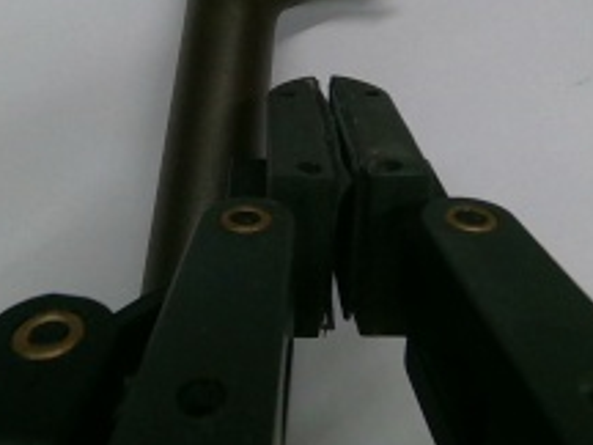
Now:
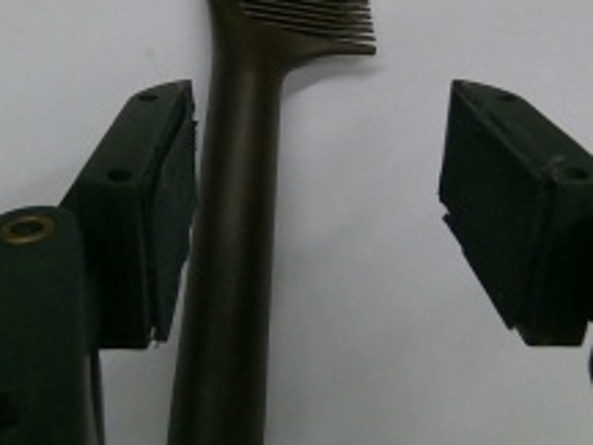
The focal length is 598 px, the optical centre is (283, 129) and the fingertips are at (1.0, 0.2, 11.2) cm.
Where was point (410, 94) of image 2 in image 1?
[429, 43]
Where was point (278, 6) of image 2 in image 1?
out of view
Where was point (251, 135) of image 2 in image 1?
[235, 84]
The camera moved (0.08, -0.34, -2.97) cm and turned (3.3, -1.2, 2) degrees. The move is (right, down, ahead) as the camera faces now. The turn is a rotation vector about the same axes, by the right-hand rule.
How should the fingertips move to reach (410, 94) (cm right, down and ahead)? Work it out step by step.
Same point in image 1: (429, 43)
Lens distortion: small
Corrected for the turn = (429, 43) rotated by (-3.3, 1.2, -2) degrees = (439, 72)
Parallax in x = 439 - 410 = 29 px
Pixels from centre = 439 - 283 = 156 px
Depth = (focal length * move right - pixels from centre * move ahead) / parallax = (598 * 0.08 - 156 * (-2.97)) / 29 = (47.84 - (-463.32)) / 29 = 511.16 / 29 = 17.6 cm
Right of the camera = (x - centre x) * depth / focal length = (410 - 283) * 17.6 / 598 = 3.7 cm
Down from the camera = (y - centre y) * depth / focal length = (94 - 129) * 17.6 / 598 = -1.0 cm
From the fingertips = (right, down, depth) - fingertips = (3.7, -1.0, 17.6) - (1.0, 0.2, 11.2) = (2.7, -1.2, 6.4) cm
Would the fingertips close on that exact spot? no
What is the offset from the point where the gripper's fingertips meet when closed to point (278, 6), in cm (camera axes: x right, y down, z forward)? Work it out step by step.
Same point in image 1: out of view, so can't triangulate
Estimated depth ~ 16.8 cm
Right of the camera = (x - centre x) * depth / focal length = (278 - 283) * 16.8 / 598 = -0.1 cm
Down from the camera = (y - centre y) * depth / focal length = (6 - 129) * 16.8 / 598 = -3.5 cm
From the fingertips = (right, down, depth) - fingertips = (-0.1, -3.5, 16.8) - (1.0, 0.2, 11.2) = (-1.1, -3.7, 5.6) cm
Would the fingertips close on that exact spot? no
